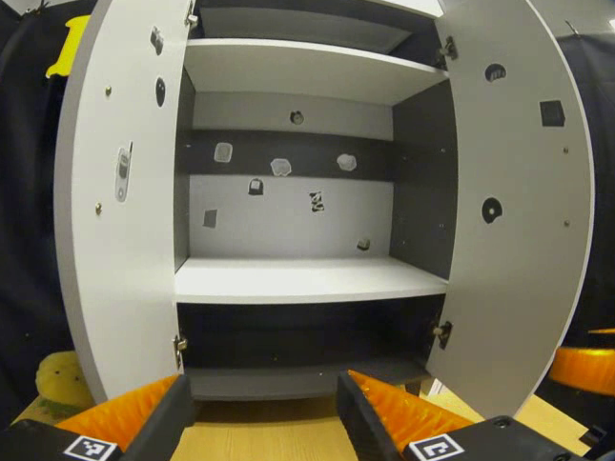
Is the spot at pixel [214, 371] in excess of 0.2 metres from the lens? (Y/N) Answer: Y.
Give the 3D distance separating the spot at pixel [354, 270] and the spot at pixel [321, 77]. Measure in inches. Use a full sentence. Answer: Between the spot at pixel [354, 270] and the spot at pixel [321, 77], the distance is 17.4 inches.
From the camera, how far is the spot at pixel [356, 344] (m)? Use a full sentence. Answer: The spot at pixel [356, 344] is at a depth of 0.598 metres.
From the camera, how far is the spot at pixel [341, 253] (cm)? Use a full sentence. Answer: The camera is separated from the spot at pixel [341, 253] by 72.2 centimetres.
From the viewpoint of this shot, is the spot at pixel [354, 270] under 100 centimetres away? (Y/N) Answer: Y.
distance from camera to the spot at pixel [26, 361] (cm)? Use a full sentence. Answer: Looking through the camera, the spot at pixel [26, 361] is about 54.9 centimetres away.
